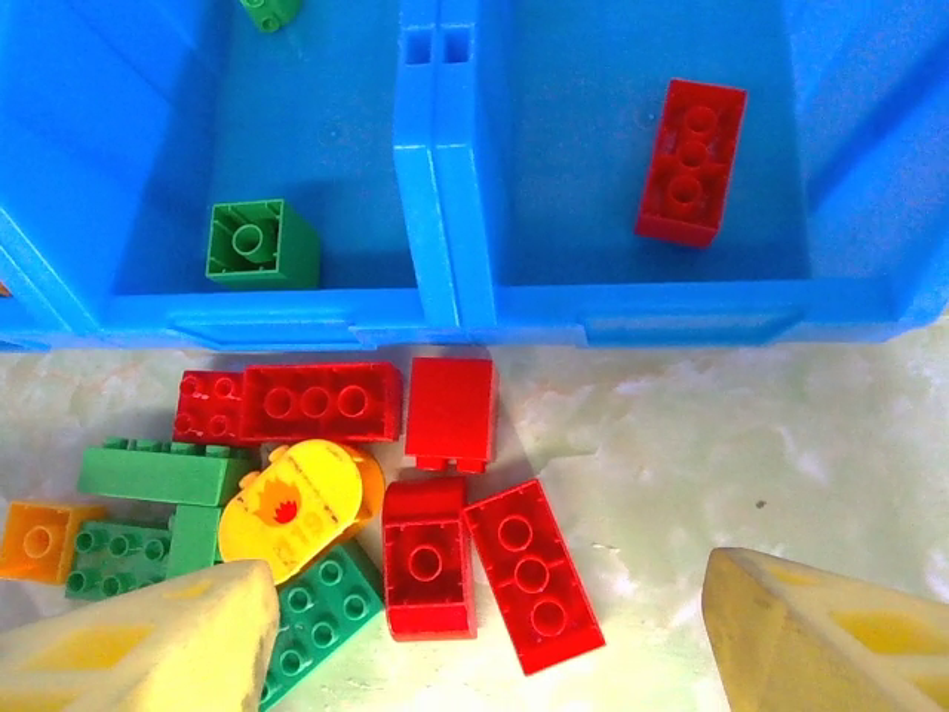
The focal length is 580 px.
**Suppose the image is rotated so its left edge becomes the top edge. Would the small orange brick at x=37, y=549 be below or above the small green plastic brick at x=261, y=245?**
above

**Splitting the photo into two halves along a vertical line through the gripper, is the long green brick at x=196, y=522 missing from the left or right part?**
right

**An instruction says 'move ___ from the long green brick at x=196, y=522 to reach the small orange brick at x=37, y=549' in the camera's view. Which word would make it wrong, right or left?**
right

